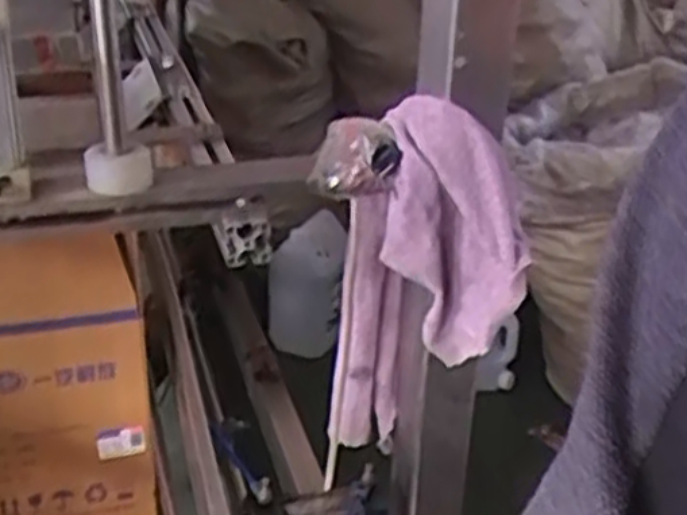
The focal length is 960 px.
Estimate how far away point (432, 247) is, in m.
0.873
